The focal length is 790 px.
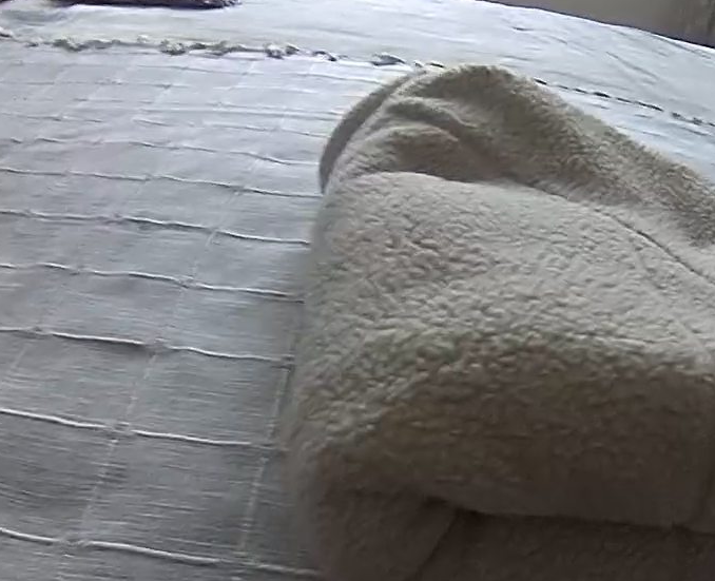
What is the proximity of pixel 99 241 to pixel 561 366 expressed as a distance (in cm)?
35.1

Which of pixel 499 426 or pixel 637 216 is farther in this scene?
pixel 637 216

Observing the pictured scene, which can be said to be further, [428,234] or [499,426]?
[428,234]

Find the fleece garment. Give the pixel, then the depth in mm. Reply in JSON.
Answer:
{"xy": [583, 360], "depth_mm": 228}

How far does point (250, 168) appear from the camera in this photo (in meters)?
0.608

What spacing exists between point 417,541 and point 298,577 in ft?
0.203

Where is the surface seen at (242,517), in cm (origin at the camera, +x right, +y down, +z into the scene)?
(-4.7, 9.1, 30.5)

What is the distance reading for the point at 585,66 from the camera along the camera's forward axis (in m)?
1.112

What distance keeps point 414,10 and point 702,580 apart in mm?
1217

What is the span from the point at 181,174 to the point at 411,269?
1.141ft

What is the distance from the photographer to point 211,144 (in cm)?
64.7

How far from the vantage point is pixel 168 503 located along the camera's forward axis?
0.307 meters

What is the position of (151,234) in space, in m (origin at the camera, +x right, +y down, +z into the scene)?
(-0.135, -0.039, 0.501)

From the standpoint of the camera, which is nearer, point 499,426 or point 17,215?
point 499,426

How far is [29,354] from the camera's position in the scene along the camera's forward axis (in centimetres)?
38.2

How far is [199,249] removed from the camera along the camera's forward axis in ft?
1.612

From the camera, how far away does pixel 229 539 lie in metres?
0.295

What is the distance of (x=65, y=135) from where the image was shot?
25.25 inches
